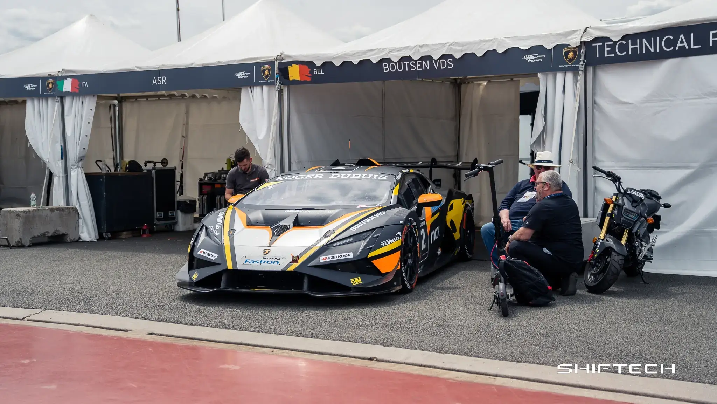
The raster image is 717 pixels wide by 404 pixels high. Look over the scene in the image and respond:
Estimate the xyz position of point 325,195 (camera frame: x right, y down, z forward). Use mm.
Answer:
(-364, -69, 8055)

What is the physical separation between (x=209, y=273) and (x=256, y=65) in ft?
15.5

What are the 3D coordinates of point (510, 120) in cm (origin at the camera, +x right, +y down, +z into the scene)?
(304, -164, 1476)

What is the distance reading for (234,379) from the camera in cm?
474

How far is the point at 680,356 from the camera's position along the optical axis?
5.15 m

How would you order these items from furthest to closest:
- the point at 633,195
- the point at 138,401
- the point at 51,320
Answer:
the point at 633,195
the point at 51,320
the point at 138,401

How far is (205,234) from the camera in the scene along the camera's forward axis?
7.36 metres

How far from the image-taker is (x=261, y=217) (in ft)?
24.6

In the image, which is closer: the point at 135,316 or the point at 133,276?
the point at 135,316

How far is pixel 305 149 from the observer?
1126cm

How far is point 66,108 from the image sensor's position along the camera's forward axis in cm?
1258

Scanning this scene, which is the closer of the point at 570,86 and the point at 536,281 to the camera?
the point at 536,281

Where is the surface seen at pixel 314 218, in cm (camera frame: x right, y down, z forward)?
(-44, 16, 736)

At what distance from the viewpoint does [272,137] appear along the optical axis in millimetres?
10859

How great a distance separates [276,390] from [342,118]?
8058mm

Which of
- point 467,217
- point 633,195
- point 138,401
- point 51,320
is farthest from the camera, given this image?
point 467,217

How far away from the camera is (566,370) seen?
4.83m

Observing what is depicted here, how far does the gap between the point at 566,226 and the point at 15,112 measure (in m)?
15.5

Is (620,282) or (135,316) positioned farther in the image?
(620,282)

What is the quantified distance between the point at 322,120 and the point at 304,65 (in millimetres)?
1238

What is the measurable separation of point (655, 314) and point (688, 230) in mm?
2442

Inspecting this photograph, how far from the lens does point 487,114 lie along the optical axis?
15031 millimetres

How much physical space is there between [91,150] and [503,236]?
12791mm
